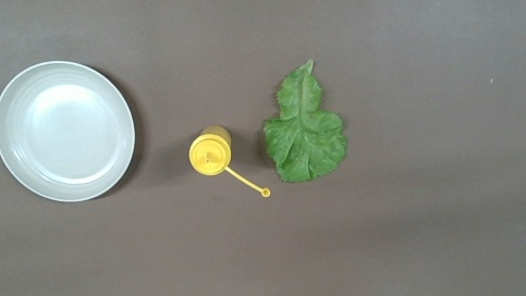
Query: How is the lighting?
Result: Dim, with soft shadows
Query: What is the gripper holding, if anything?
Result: Nothing visible
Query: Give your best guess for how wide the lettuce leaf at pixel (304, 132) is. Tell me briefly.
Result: Close to 9.9 centimeters.
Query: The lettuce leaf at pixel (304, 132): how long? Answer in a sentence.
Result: That's around 14.3 centimeters.
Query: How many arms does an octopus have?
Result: Eight
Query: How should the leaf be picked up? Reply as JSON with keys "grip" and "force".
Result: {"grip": "pinch near the thick central rib", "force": "very light"}
